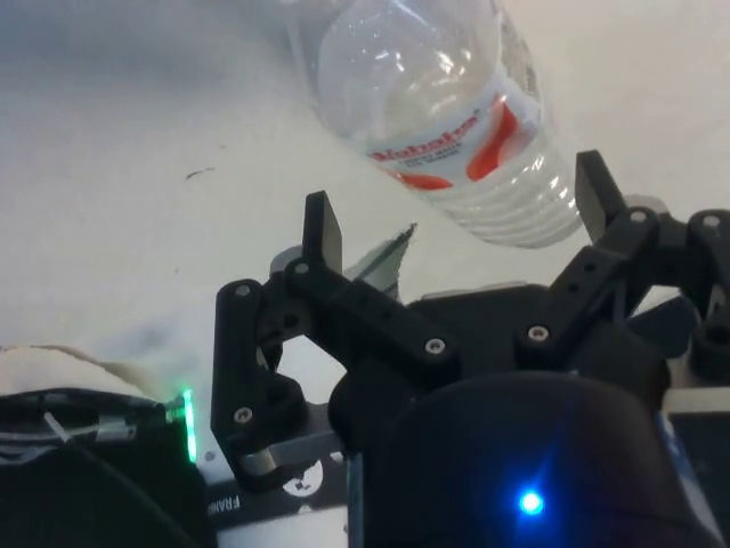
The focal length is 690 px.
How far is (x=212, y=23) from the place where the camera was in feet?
0.797

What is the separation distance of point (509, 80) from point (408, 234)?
0.769 feet

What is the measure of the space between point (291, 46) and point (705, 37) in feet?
0.598

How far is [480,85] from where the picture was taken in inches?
8.25

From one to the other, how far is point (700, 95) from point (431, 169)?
0.628ft

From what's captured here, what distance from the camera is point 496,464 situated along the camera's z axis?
0.346ft

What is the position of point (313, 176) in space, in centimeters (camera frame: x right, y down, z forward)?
(-2.8, -5.7, 35.8)

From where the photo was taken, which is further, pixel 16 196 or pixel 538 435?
pixel 16 196

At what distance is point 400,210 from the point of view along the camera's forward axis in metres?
0.417

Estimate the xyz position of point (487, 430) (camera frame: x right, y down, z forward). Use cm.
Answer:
(1.9, 2.3, 11.0)

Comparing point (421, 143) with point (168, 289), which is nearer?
point (421, 143)

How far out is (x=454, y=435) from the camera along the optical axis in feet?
0.366

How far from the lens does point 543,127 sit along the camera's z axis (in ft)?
0.823

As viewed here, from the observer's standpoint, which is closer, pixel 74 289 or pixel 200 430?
pixel 74 289

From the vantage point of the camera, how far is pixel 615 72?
31.9 centimetres

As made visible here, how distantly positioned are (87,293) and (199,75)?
0.766 ft

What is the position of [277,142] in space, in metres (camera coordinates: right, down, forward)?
(-0.041, -0.067, 0.322)

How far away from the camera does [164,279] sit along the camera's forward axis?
17.75 inches

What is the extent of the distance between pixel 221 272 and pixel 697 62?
0.297 meters

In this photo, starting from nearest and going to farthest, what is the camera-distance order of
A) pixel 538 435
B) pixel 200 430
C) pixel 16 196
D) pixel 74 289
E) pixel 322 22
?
pixel 538 435 → pixel 322 22 → pixel 16 196 → pixel 74 289 → pixel 200 430

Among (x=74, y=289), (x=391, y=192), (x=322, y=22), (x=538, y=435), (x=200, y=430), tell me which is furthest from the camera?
(x=200, y=430)

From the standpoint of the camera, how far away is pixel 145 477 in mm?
721

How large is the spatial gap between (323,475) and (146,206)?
0.284 meters
